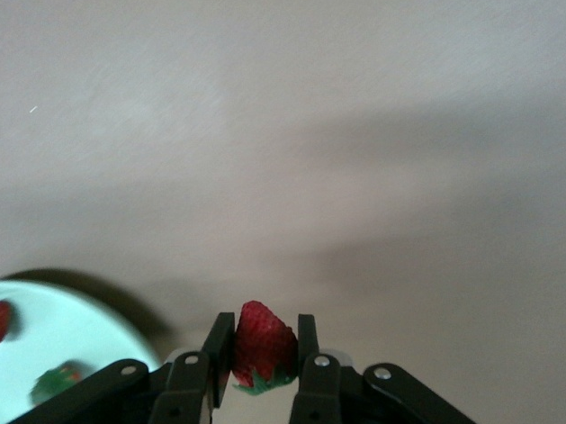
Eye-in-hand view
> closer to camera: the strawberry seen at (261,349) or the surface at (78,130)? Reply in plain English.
Depth-wise, of the strawberry seen at (261,349) and the surface at (78,130), the nearer is the strawberry seen at (261,349).
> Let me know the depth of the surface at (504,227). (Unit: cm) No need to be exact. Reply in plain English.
Seen from the camera, the surface at (504,227) lies at a depth of 23 cm.
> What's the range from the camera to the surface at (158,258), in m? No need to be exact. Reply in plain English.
The estimated depth of the surface at (158,258) from the camera is 0.25 m.
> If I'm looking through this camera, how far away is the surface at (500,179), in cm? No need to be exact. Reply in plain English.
The z-distance from the camera to the surface at (500,179) is 22 cm.
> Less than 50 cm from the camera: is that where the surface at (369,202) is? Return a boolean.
true
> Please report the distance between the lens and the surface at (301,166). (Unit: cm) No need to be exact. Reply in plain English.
From the lens, the surface at (301,166) is about 23 cm away.
